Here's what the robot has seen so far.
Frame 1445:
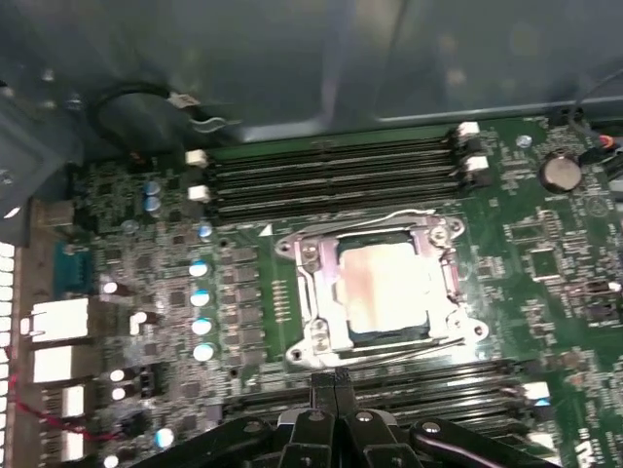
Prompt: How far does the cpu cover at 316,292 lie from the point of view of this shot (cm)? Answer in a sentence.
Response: In this image, the depth of the cpu cover at 316,292 is roughly 19.8 cm.

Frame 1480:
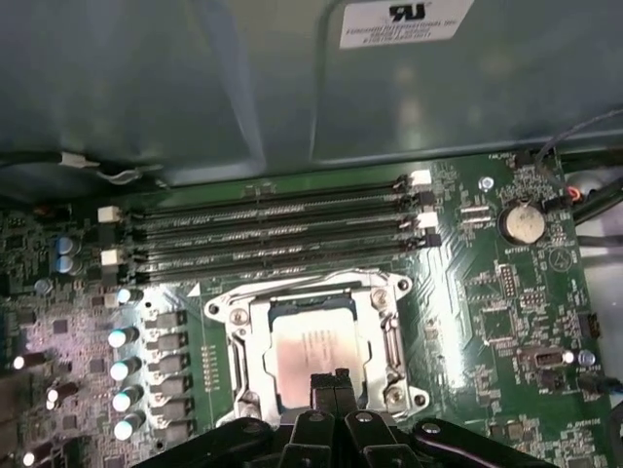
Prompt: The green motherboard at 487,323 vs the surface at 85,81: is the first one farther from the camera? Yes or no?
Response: Yes.

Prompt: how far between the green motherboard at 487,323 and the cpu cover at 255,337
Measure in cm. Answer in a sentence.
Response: A string stretched from the green motherboard at 487,323 to the cpu cover at 255,337 would measure 11.6 cm.

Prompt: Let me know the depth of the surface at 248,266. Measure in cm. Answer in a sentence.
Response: In camera coordinates, the surface at 248,266 has a depth of 19.1 cm.

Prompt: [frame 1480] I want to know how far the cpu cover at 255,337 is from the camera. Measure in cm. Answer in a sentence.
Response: The cpu cover at 255,337 sits 18.3 cm from the camera.

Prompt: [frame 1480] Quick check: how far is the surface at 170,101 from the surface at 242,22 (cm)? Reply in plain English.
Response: Straight-line distance, the surface at 170,101 to the surface at 242,22: 4.4 cm.

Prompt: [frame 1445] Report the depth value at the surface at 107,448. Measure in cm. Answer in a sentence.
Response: As far as I can tell, the surface at 107,448 is 17.6 cm from the camera.

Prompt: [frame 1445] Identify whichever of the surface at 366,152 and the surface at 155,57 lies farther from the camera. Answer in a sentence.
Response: Between the surface at 366,152 and the surface at 155,57, the more distant from the lens is the surface at 366,152.

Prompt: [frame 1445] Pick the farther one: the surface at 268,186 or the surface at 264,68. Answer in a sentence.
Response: Between the surface at 268,186 and the surface at 264,68, the greater distance from the camera belongs to the surface at 268,186.

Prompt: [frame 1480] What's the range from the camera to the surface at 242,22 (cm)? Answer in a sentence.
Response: The z-distance from the camera to the surface at 242,22 is 8.5 cm.

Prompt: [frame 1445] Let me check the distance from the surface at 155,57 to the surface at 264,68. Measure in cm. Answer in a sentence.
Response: The straight-line distance between the surface at 155,57 and the surface at 264,68 is 4.4 cm.

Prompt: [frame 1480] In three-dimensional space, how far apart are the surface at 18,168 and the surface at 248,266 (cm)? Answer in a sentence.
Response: Measured point to point, the surface at 18,168 and the surface at 248,266 are 10.2 cm apart.

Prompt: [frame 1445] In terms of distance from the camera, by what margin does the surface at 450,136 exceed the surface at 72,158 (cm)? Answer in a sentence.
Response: The camera's distance to the surface at 450,136 is greater than its distance to the surface at 72,158 by 4.4 cm.

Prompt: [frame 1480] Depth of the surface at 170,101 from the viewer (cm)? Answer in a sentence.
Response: The image puts the surface at 170,101 at a depth of 11.9 cm.

